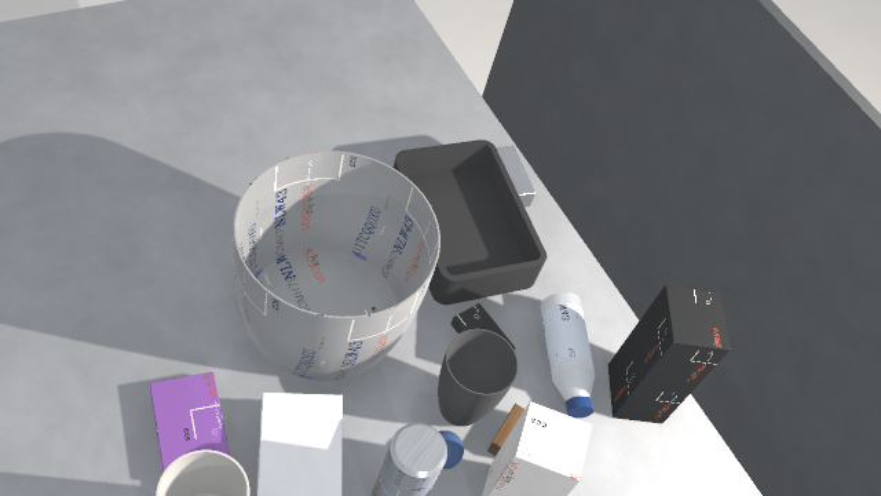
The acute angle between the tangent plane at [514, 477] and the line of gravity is 0 deg.
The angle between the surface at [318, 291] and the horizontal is 0 deg.
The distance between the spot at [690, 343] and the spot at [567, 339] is 166 millimeters.
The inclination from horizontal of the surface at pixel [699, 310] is 0 deg.
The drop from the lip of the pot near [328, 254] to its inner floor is 156 millimeters.
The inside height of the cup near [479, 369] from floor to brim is 104 millimeters.
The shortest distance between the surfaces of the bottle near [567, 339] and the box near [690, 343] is 28 millimeters.
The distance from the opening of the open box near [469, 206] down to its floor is 44 millimeters.
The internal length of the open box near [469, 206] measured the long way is 183 millimeters.
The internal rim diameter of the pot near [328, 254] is 204 millimeters.
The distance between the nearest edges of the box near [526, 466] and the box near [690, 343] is 120 millimeters.
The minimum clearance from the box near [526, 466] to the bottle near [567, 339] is 78 millimeters.
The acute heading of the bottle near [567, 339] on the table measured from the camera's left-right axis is 85 deg.
